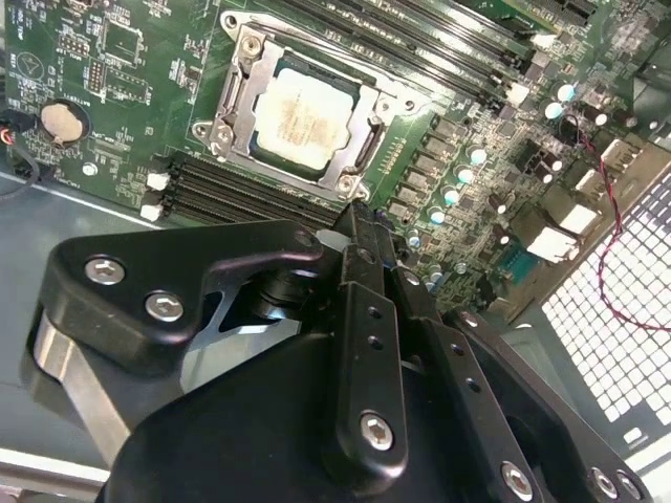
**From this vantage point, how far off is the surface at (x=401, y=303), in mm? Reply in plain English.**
Estimated at 112 millimetres.

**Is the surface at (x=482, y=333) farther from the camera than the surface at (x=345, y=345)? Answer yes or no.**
Yes.

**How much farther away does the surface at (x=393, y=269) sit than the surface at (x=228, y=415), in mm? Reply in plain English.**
Around 65 millimetres, I think.

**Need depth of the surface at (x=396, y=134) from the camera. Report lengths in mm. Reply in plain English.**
Estimated at 220 millimetres.

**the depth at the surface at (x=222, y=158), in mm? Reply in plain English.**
About 223 millimetres.

